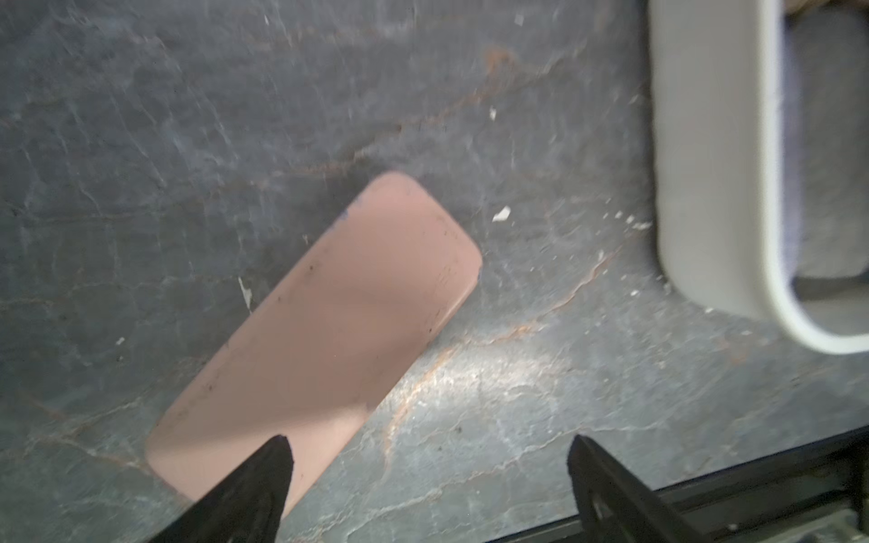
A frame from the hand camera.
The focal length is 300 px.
What movement along the gripper's own three axes takes its tips to the pink case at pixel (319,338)? [inches] No need to be exact. left: 2 inches / up: 0 inches / forward: 2 inches
